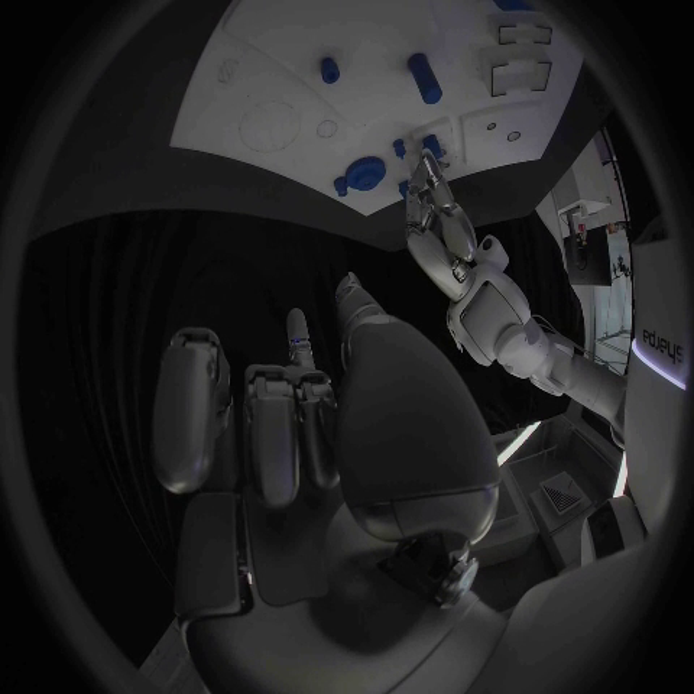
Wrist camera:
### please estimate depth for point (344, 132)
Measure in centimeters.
17.3 cm.

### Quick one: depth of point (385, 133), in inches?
7.1 in.

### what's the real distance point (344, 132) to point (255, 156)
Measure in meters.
0.107 m.

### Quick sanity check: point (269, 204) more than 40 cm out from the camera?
No.

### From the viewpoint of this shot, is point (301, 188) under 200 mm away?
No.

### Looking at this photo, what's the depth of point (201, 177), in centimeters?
16.7 cm.

